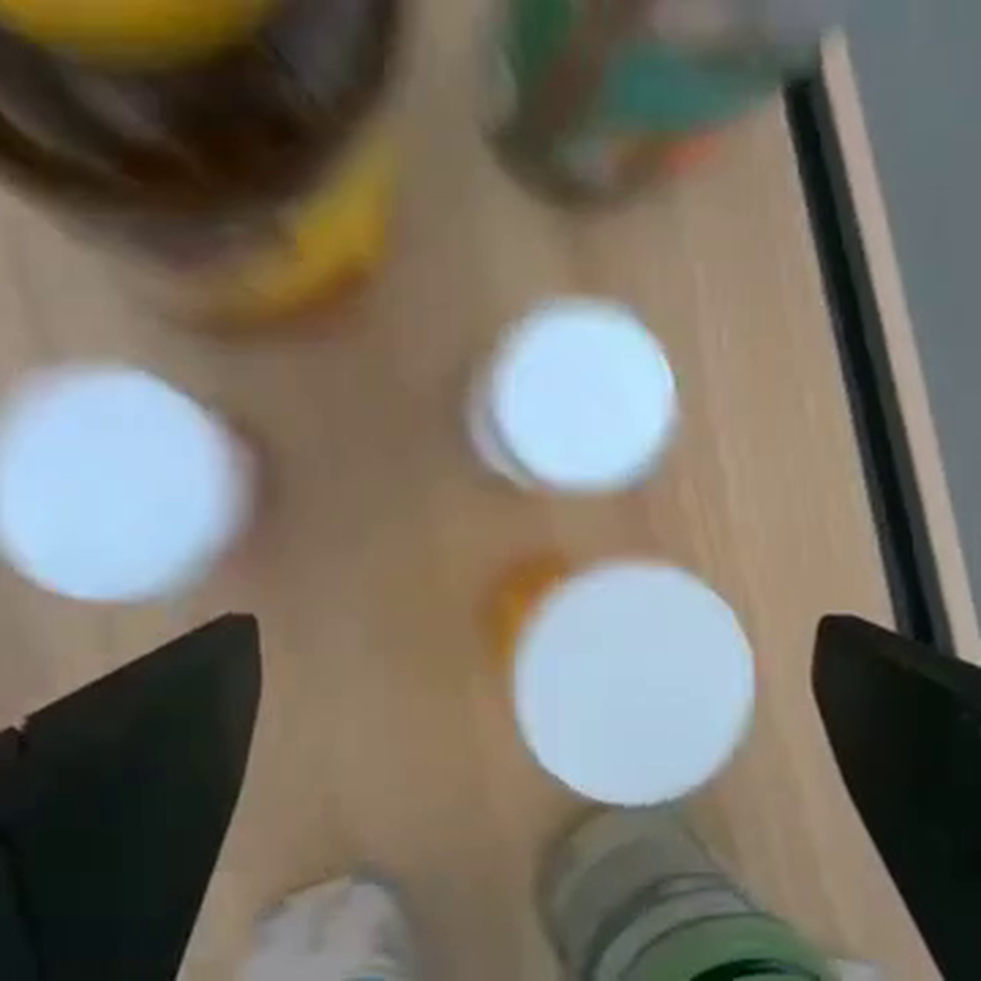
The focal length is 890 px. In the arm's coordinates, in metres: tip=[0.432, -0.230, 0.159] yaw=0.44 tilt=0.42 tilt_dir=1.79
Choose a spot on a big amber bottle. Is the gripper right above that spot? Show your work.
Big amber bottle: at (173, 113)
Going straight down, the gripper lands at: (465, 591)
Gap right in the image ≈ -0.049 m
Gap up in the image ≈ 0.068 m
Image right, in the arm's axes = (cos(yaw), sin(yaw)) = (cos(0.44), sin(0.44)) = (0.905, 0.426)
Image up, in the arm's axes = (-sin(yaw), cos(yaw)) = (-0.426, 0.905)
Move = gap right · image right + gap up · image up = -0.049 · (0.905, 0.426) + 0.068 · (-0.426, 0.905) = (-0.073, 0.041) m
New position = tip + move = (0.432, -0.230) + (-0.073, 0.041) = (0.359, -0.189) m
Length of the move = √((-0.073)² + 0.041²) = 0.084 m
Lined up (within 0.02 m)? 0.084 ≥ 0.02, so no
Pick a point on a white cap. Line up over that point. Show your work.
White cap: at (630, 652)
Going straight down, the gripper lands at: (465, 591)
Gap right in the image ≈ 0.023 m
Gap up in the image ≈ -0.006 m
Image right, in the arm's axes = (cos(yaw), sin(yaw)) = (cos(0.44), sin(0.44)) = (0.905, 0.426)
Image up, in the arm's axes = (-sin(yaw), cos(yaw)) = (-0.426, 0.905)
Move = gap right · image right + gap up · image up = 0.023 · (0.905, 0.426) + (-0.006) · (-0.426, 0.905) = (0.023, 0.004) m
New position = tip + move = (0.432, -0.230) + (0.023, 0.004) = (0.455, -0.226) m
Length of the move = √(0.023² + 0.004²) = 0.023 m
Lined up already (within 0.02 m)? 0.023 ≥ 0.02, so no
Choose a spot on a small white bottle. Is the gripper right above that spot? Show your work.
Small white bottle: at (570, 412)
Going straight down, the gripper lands at: (465, 591)
Gap right in the image ≈ 0.013 m
Gap up in the image ≈ 0.036 m
Image right, in the arm's axes = (cos(yaw), sin(yaw)) = (cos(0.44), sin(0.44)) = (0.905, 0.426)
Image up, in the arm's axes = (-sin(yaw), cos(yaw)) = (-0.426, 0.905)
Move = gap right · image right + gap up · image up = 0.013 · (0.905, 0.426) + 0.036 · (-0.426, 0.905) = (-0.004, 0.038) m
New position = tip + move = (0.432, -0.230) + (-0.004, 0.038) = (0.428, -0.192) m
Length of the move = √((-0.004)² + 0.038²) = 0.038 m
Lined up (within 0.02 m)? 0.038 ≥ 0.02, so no
